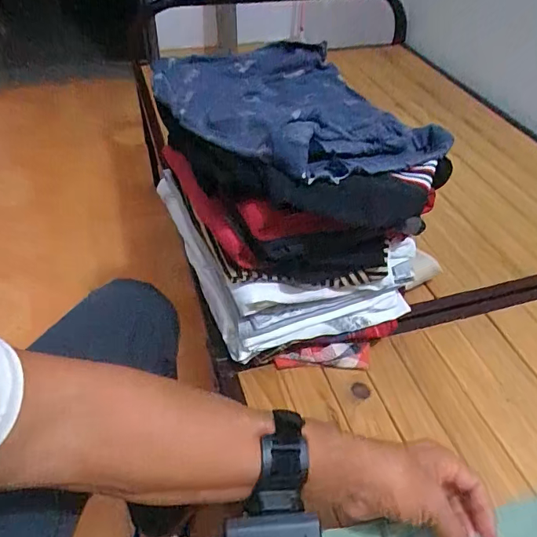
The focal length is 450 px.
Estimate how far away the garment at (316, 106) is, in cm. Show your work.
Edges: (160, 58), (420, 165)
True span ≈ 30.8 cm
Apparent span = √((420 - 160)² + (165 - 58)²) = 281 px
Distance = focal length × true span / apparent span = 450 × 30.8 / 281 = 49.3 cm
